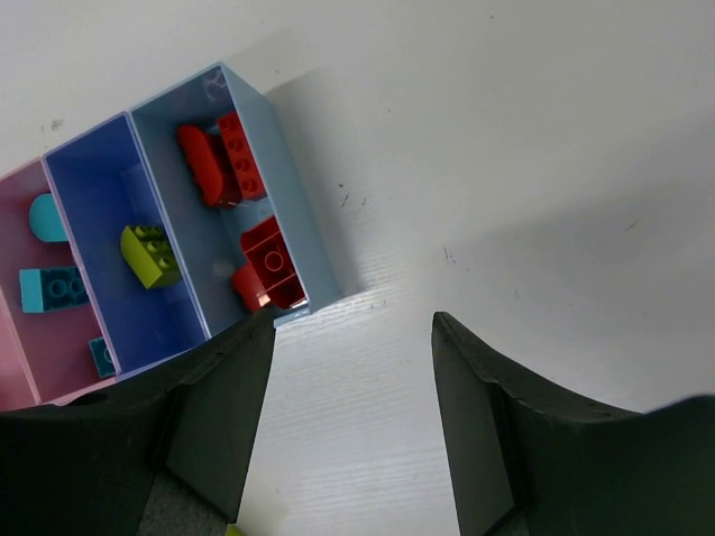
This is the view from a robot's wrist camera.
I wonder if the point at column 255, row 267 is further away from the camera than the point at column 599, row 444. yes
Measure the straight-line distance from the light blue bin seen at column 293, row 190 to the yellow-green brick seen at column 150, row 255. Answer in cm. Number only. 12.1
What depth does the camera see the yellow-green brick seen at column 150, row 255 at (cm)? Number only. 33.5
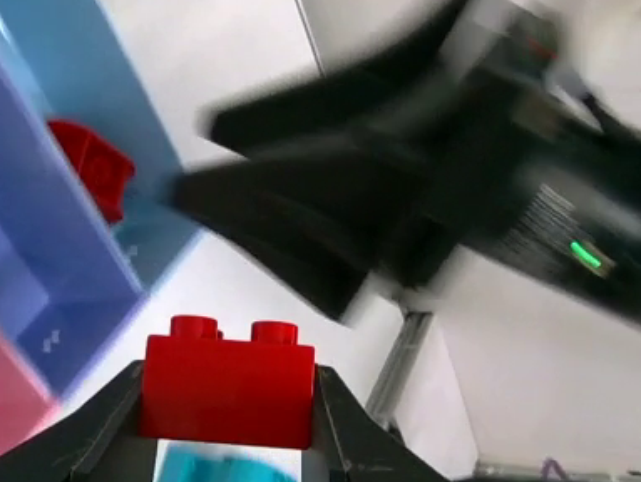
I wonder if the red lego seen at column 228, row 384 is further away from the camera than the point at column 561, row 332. no
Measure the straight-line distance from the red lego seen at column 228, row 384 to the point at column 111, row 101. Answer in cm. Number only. 28.2
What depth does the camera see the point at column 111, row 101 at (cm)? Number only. 36.2
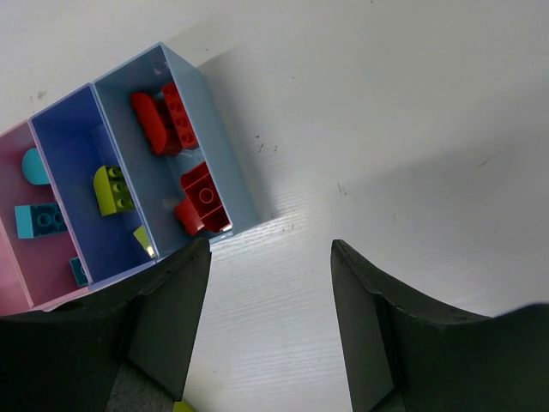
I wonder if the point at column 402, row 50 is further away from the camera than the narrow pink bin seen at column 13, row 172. no
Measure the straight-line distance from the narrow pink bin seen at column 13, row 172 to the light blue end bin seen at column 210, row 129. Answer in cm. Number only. 22.1
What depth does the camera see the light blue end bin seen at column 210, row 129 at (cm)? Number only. 29.9
